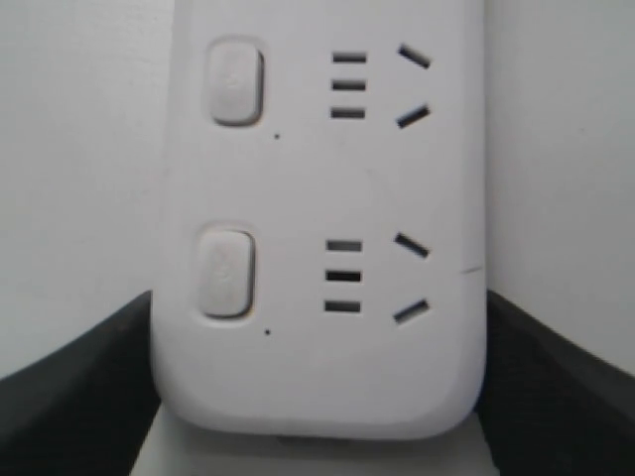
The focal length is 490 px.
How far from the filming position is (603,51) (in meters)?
0.14

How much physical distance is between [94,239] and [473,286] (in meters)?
0.10

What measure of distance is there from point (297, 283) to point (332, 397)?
2.3 cm

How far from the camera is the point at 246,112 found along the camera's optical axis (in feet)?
0.34

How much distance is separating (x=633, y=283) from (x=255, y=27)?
0.376 feet

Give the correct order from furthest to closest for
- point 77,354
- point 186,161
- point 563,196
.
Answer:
point 563,196 → point 186,161 → point 77,354

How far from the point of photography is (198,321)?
0.10 m

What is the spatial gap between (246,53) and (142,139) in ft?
0.15

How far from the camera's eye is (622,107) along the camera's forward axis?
135mm

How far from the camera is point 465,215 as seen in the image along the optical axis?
0.10m

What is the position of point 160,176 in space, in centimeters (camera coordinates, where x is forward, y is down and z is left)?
(13.3, -1.1, 4.2)

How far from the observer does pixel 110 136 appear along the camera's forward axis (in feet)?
0.44

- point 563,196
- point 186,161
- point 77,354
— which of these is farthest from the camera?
point 563,196

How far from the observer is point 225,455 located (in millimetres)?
120

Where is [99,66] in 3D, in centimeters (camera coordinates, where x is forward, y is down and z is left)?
(13.8, -4.2, 6.0)

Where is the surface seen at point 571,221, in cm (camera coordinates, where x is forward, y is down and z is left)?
(13.1, 0.1, -6.8)

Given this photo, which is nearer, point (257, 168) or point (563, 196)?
point (257, 168)

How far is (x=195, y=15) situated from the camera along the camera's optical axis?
109mm

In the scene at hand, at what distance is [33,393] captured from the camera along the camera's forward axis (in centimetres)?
7.2

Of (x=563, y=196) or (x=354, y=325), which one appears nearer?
(x=354, y=325)

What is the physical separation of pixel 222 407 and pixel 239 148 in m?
0.05

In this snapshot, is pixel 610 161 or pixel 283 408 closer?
pixel 283 408

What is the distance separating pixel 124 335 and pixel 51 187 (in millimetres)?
64
